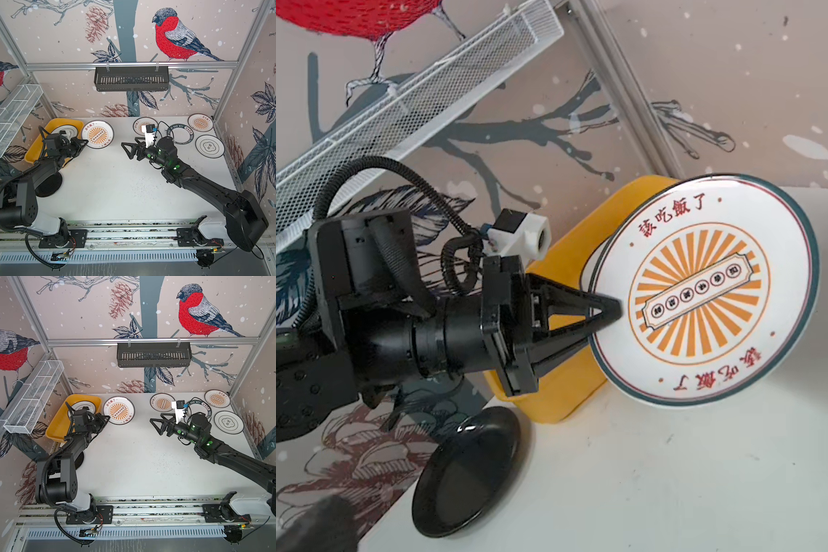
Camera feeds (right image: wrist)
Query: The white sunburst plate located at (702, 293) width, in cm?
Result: Around 16.9 centimetres
